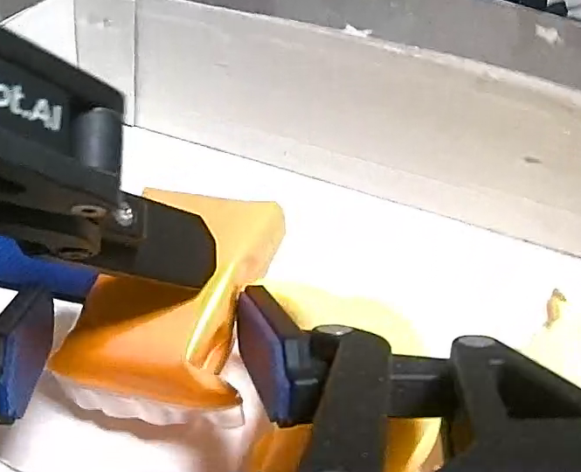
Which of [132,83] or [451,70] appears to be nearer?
[451,70]

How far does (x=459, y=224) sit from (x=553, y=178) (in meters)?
0.04

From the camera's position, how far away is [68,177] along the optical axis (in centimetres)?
8.4

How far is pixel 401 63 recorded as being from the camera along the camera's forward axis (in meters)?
0.23

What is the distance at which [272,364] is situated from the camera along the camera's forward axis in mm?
110

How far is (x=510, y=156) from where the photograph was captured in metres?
0.24

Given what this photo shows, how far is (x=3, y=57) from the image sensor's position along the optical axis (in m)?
0.07

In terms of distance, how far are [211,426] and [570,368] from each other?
0.10m

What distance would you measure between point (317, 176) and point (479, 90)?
77 millimetres

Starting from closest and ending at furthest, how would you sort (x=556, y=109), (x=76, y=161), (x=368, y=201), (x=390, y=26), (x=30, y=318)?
(x=76, y=161), (x=30, y=318), (x=556, y=109), (x=368, y=201), (x=390, y=26)

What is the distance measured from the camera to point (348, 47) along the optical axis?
0.23 meters

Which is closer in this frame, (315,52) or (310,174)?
(315,52)

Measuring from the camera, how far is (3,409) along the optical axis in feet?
0.30

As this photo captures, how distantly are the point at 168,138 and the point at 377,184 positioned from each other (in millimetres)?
93

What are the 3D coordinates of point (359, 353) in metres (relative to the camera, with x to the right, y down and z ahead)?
(0.011, 0.018, 0.097)

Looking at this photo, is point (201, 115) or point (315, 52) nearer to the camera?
point (315, 52)

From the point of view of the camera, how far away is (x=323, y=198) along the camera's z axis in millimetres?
262

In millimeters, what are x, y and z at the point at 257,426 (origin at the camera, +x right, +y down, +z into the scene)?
(-8, 56, 186)

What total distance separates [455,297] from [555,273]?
1.89 inches

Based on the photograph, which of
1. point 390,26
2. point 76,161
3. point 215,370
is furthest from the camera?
point 390,26

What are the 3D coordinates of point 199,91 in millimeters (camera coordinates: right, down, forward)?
(-37, -59, 259)

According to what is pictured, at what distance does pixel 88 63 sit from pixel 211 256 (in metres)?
0.15

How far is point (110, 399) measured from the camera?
0.16 metres
